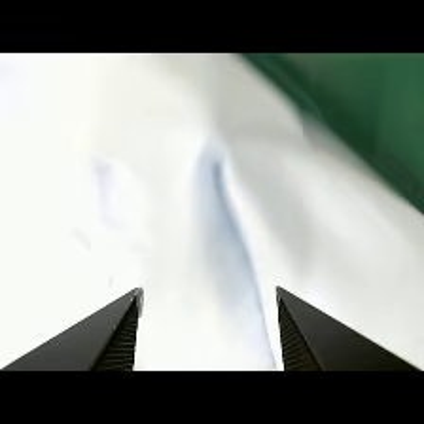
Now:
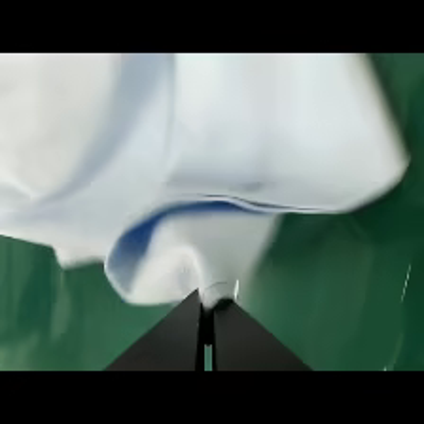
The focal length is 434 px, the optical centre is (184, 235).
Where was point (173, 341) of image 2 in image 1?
on the gripper
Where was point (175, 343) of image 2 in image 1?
on the gripper
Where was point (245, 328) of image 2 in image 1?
on the gripper
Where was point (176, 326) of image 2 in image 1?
on the gripper
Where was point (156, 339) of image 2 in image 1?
on the gripper
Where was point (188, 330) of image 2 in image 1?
on the gripper
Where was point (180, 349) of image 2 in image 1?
on the gripper
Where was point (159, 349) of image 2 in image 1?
on the gripper
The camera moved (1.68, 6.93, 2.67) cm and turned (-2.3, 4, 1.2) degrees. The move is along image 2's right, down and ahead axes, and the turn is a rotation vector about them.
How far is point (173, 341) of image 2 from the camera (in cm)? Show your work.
In image 1: it moves with the camera, so can't triangulate
Estimated depth ≈ 11.9 cm
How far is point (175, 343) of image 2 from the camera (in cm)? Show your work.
In image 1: it moves with the camera, so can't triangulate
Estimated depth ≈ 11.7 cm
